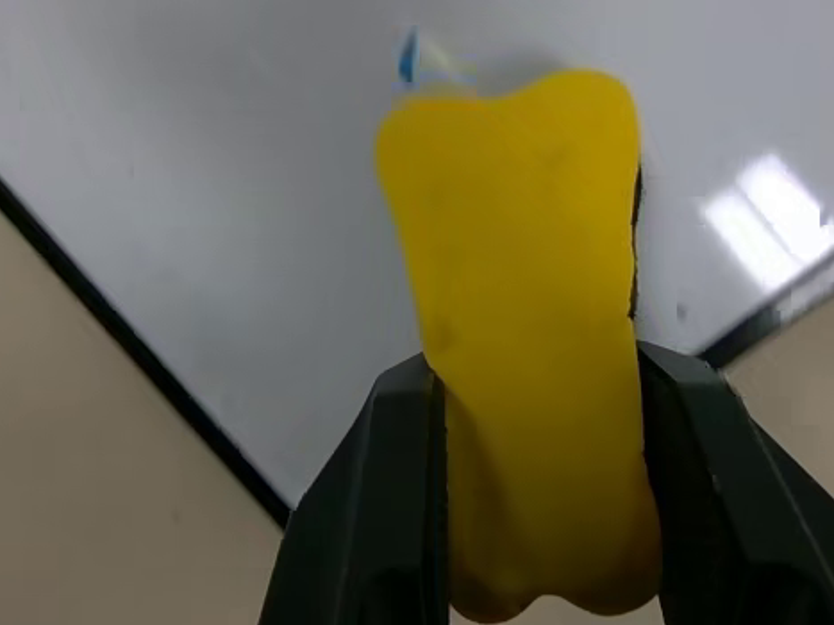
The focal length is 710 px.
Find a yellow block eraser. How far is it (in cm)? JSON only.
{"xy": [522, 327], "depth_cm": 8.3}
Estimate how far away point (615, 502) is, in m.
0.080
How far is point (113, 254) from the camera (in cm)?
12.3
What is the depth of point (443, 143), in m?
0.088
